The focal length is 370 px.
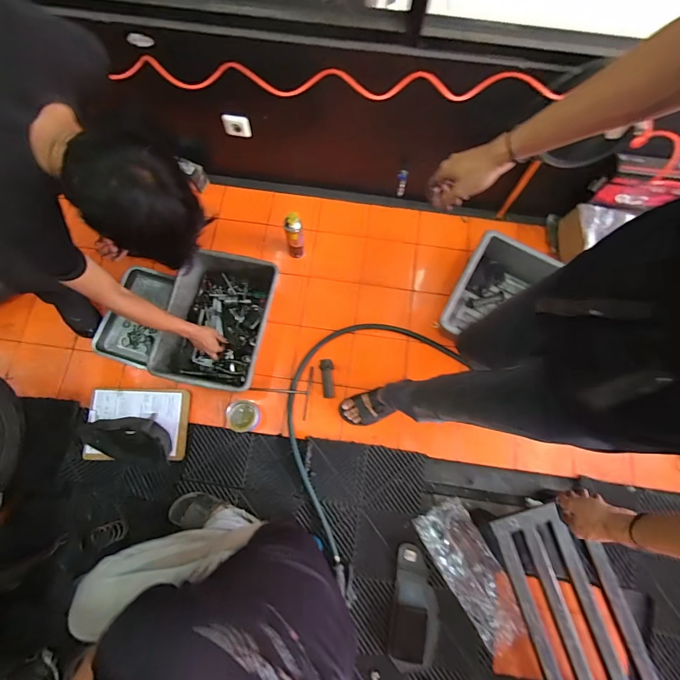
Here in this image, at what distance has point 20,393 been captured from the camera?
128.6cm

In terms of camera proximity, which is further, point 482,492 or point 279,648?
point 482,492

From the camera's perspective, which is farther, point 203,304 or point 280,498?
point 203,304

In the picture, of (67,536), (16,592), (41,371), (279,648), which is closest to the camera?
(279,648)

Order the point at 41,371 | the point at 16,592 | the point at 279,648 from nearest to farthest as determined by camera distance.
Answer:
the point at 279,648
the point at 16,592
the point at 41,371

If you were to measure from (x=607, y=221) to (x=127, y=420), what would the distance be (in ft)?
5.484

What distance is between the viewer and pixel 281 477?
3.991 ft

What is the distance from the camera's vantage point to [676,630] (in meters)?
1.118

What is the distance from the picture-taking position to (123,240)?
25.75 inches

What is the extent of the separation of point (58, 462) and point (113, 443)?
0.558ft

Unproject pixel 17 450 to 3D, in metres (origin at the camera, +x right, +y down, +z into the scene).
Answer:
(-0.987, 0.337, 1.143)

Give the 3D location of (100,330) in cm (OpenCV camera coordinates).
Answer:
(-81.9, -3.4, 128.0)

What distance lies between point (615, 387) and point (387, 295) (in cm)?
104.3

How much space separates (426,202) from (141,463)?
137.1 cm

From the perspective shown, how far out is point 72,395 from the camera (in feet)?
4.228

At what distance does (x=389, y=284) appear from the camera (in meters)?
1.413

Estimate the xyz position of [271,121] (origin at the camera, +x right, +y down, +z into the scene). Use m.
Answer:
(-0.223, -0.711, 1.215)

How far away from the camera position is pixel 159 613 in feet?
2.072

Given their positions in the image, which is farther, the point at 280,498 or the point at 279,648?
the point at 280,498

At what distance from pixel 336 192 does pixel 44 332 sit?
3.868ft

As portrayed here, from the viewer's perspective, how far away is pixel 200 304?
1318 millimetres

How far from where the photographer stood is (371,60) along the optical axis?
97.8cm

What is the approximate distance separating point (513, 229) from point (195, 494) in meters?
1.466
